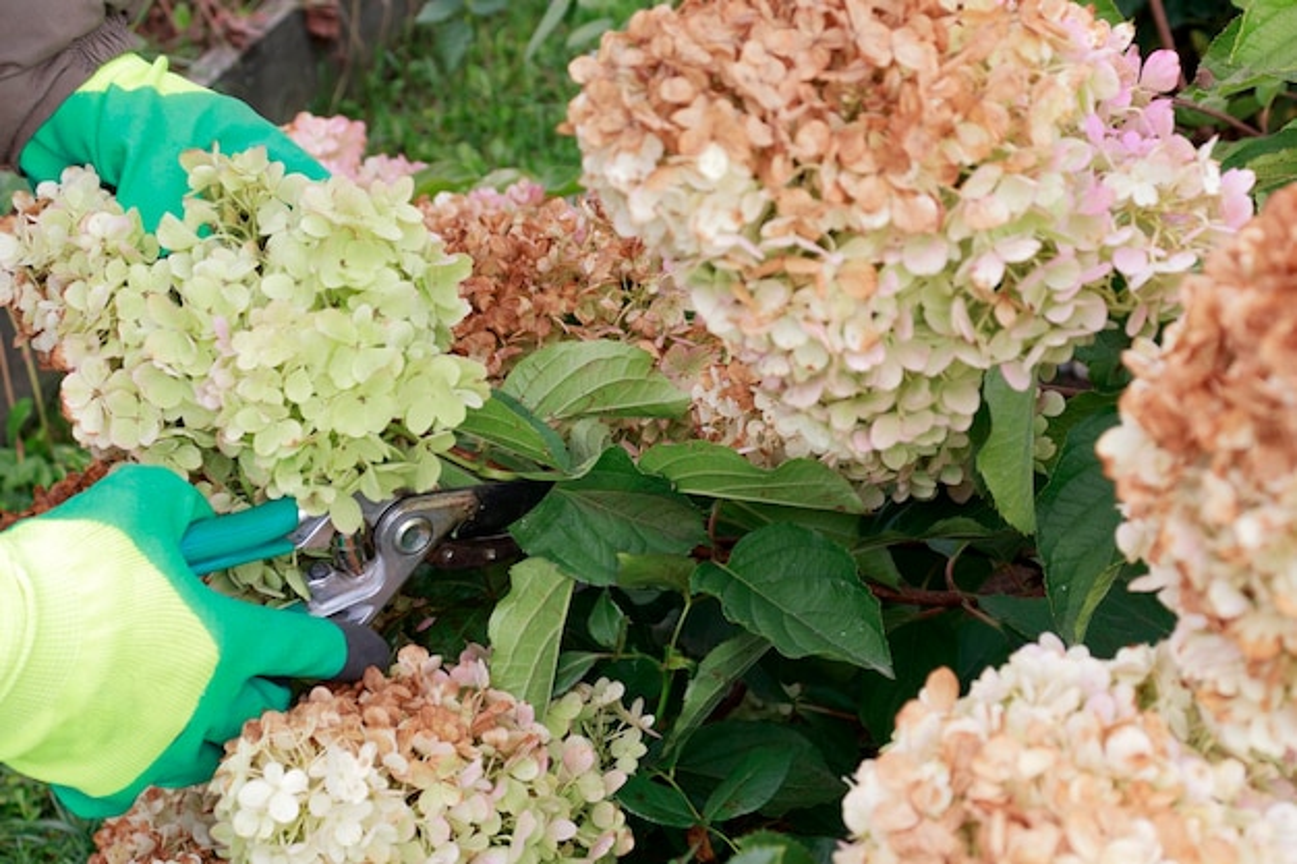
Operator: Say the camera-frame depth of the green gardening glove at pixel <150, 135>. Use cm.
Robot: 111.4cm
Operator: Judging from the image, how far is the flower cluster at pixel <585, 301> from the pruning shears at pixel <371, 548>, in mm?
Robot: 177mm
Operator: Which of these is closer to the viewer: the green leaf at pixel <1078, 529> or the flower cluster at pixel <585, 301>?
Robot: the green leaf
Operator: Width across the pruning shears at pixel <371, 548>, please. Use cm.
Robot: 4.9cm
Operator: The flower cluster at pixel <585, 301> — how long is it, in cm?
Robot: 20.7cm
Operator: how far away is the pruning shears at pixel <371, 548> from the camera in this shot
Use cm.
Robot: 105.8cm
